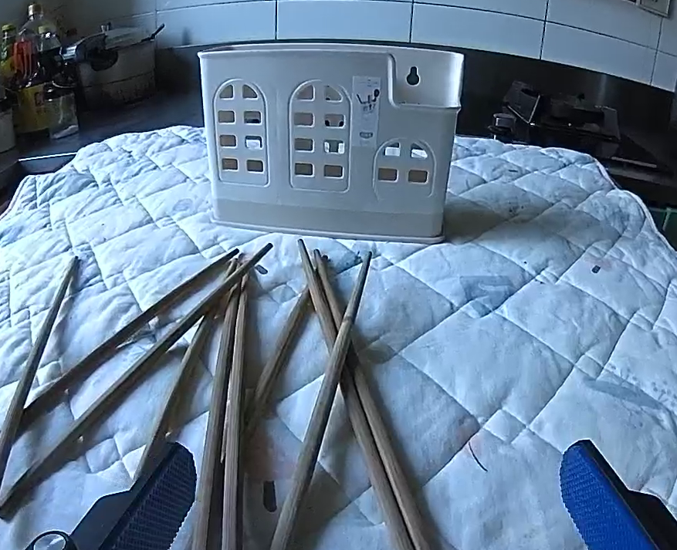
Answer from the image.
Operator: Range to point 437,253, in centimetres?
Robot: 34.7 cm
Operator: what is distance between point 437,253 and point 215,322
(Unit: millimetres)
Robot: 169 mm
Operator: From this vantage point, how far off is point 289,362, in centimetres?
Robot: 24.5 cm
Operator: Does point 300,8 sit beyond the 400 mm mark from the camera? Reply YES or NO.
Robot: YES
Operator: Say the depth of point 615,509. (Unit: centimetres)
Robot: 7.5 cm
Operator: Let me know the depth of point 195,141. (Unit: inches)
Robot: 23.8 in
